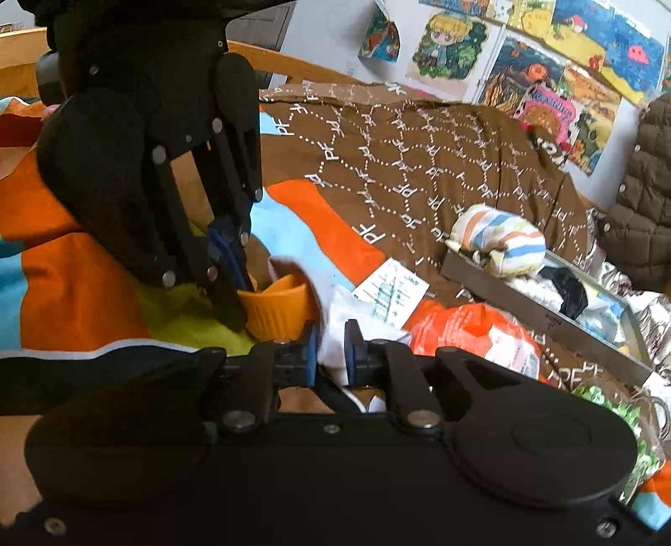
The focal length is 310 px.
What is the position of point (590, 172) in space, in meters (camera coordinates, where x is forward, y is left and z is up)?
(1.074, -1.192, 0.436)

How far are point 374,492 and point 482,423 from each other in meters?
0.027

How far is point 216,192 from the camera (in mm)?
146

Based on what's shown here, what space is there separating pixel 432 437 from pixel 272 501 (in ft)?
0.110

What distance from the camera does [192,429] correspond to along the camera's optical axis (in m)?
0.050

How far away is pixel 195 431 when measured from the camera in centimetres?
4.9

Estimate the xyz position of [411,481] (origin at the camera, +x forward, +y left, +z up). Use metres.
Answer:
(0.041, -0.012, -0.035)

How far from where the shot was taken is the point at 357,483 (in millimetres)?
41

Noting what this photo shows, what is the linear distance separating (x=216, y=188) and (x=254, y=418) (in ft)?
0.393

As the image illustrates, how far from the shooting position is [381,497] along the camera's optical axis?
0.126 feet

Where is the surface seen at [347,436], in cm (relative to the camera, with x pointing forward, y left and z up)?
(5.4, -0.2, -3.3)

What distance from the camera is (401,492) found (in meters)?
0.039

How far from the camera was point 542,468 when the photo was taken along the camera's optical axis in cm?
3.7

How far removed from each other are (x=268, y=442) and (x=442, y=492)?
33 mm

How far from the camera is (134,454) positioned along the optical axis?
1.56 inches

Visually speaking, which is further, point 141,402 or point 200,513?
point 141,402

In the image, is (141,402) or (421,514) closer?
(421,514)

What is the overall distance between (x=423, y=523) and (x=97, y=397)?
0.234 feet

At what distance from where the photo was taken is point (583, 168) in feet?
3.579

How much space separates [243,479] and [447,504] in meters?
0.033

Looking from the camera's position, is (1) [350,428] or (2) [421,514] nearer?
(2) [421,514]
